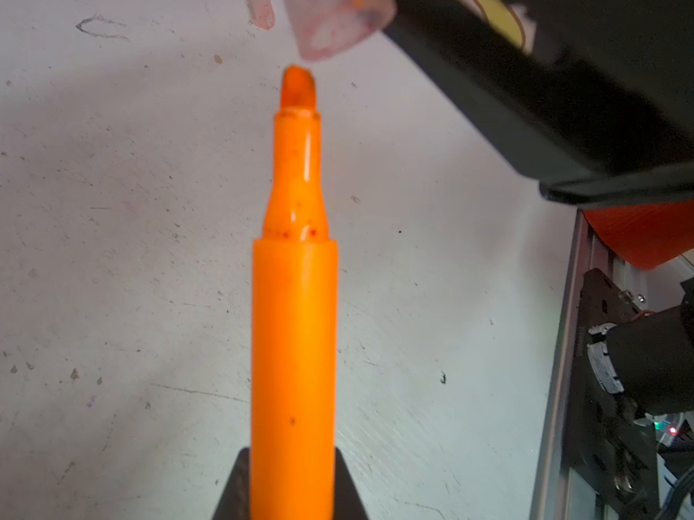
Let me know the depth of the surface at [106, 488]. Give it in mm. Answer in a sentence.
The distance from the camera to the surface at [106, 488] is 125 millimetres.
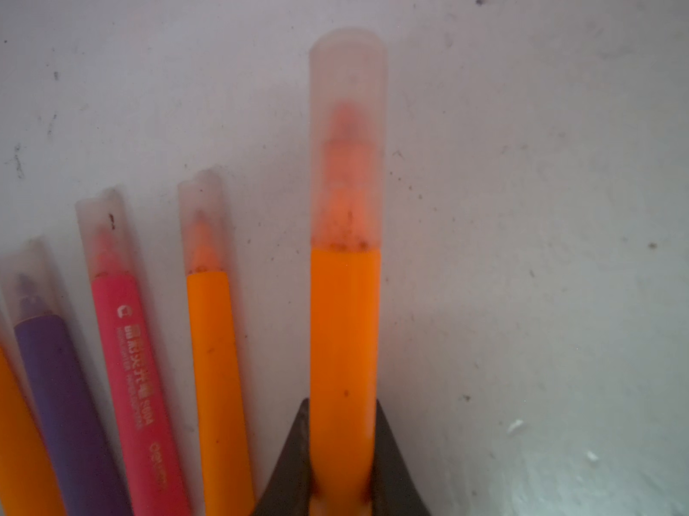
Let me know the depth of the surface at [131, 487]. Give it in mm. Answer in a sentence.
The distance from the camera to the surface at [131, 487] is 101 millimetres.
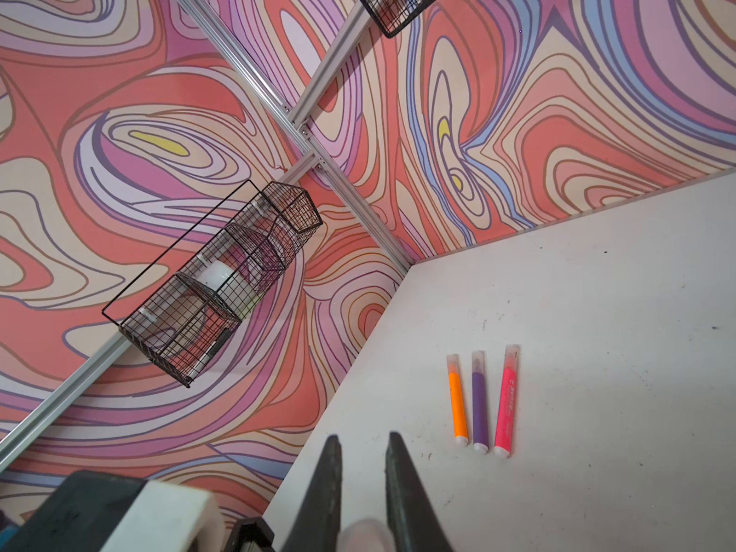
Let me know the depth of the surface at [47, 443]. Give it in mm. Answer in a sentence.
The distance from the camera to the surface at [47, 443] is 463 millimetres.
